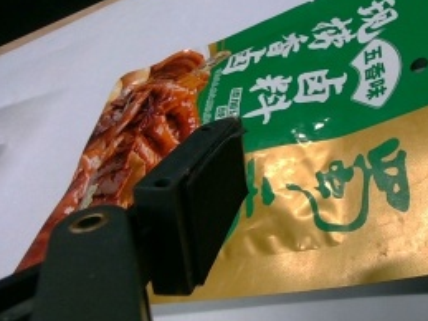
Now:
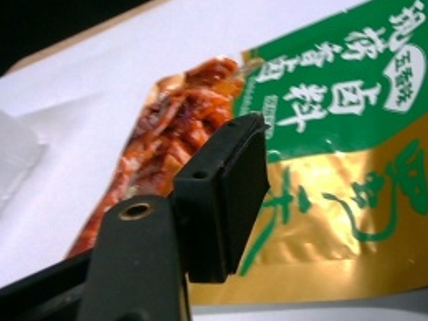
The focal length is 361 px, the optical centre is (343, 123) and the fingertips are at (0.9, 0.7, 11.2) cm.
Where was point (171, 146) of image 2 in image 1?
[134, 142]
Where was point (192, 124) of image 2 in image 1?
[156, 119]
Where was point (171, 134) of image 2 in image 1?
[133, 130]
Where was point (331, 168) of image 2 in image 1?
[295, 158]
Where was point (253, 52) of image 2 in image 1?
[220, 44]
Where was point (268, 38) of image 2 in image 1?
[235, 31]
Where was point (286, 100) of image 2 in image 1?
[252, 91]
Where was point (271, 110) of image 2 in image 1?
[236, 102]
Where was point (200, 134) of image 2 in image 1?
[164, 129]
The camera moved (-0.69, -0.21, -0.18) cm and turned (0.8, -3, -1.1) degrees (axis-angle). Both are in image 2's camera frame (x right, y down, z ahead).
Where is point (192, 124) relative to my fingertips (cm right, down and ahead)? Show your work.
Same point in image 1: (156, 119)
Lens distortion: small
With the camera's turn undone = (156, 119) rotated by (-0.8, 3, 1.1) degrees = (179, 121)
Shift in x = 179 - 192 = -13 px
Pixels from centre = 179 - 343 = -164 px
Depth = (focal length * move right - pixels from centre * move ahead) / shift = (361 * (-0.69) - (-164) * (-0.18)) / (-13) = (-249.09 - 29.52) / (-13) = -278.61 / (-13) = 21.4 cm
Right of the camera = (x - centre x) * depth / focal length = (192 - 343) * 21.4 / 361 = -9.0 cm
Down from the camera = (y - centre y) * depth / focal length = (124 - 123) * 21.4 / 361 = 0.1 cm
Offset = (right, down, depth) - fingertips = (-9.0, 0.1, 21.4) - (0.9, 0.7, 11.2) = (-9.9, -0.6, 10.2) cm
Between the fingers? no
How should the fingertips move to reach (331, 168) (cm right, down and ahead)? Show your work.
Same point in image 1: (295, 158)
Lens distortion: small
With the camera's turn undone = (295, 158) rotated by (-0.8, 3, 1.1) degrees = (313, 162)
Shift in x = 313 - 331 = -18 px
Pixels from centre = 313 - 343 = -30 px
Depth = (focal length * move right - pixels from centre * move ahead) / shift = (361 * (-0.69) - (-30) * (-0.18)) / (-18) = (-249.09 - 5.4) / (-18) = -254.49 / (-18) = 14.1 cm
Right of the camera = (x - centre x) * depth / focal length = (331 - 343) * 14.1 / 361 = -0.5 cm
Down from the camera = (y - centre y) * depth / focal length = (168 - 123) * 14.1 / 361 = 1.8 cm
Offset = (right, down, depth) - fingertips = (-0.5, 1.8, 14.1) - (0.9, 0.7, 11.2) = (-1.4, 1.1, 2.9) cm
Between the fingers? no
